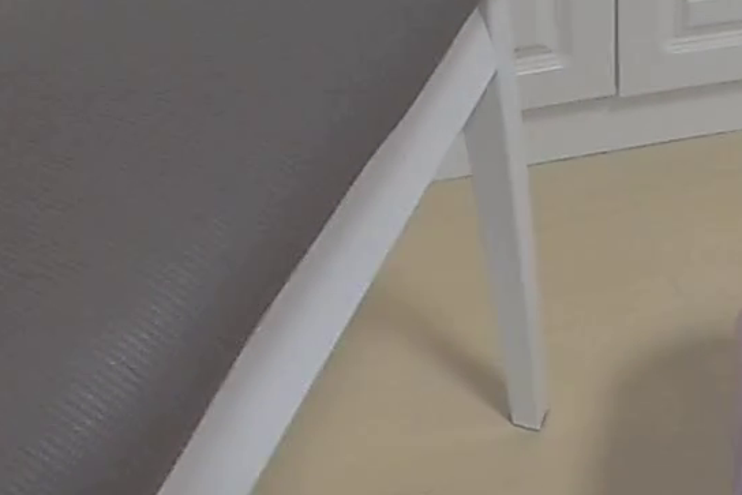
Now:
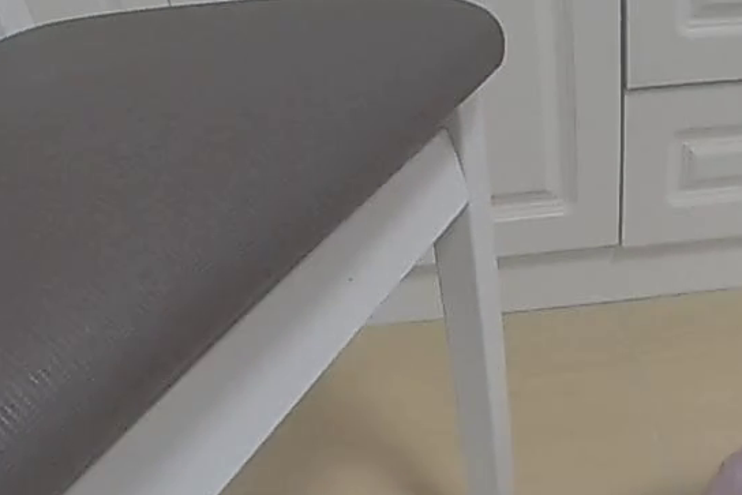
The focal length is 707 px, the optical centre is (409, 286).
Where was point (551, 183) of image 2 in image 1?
[547, 37]
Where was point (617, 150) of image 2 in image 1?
[612, 0]
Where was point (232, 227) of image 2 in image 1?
[330, 119]
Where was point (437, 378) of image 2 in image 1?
[447, 239]
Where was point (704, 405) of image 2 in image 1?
[710, 248]
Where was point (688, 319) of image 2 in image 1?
[687, 164]
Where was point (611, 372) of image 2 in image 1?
[618, 221]
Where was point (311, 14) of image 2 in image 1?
out of view
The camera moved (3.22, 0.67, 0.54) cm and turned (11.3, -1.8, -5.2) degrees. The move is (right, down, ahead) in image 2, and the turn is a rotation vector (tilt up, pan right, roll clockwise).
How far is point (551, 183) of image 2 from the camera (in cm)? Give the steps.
Same point in image 1: (547, 37)
Lens distortion: too large to triangulate
Depth by eye ~ 70.0 cm
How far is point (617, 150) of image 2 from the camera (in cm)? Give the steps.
Same point in image 1: (612, 0)
Lens distortion: too large to triangulate
Depth by eye ~ 67.5 cm
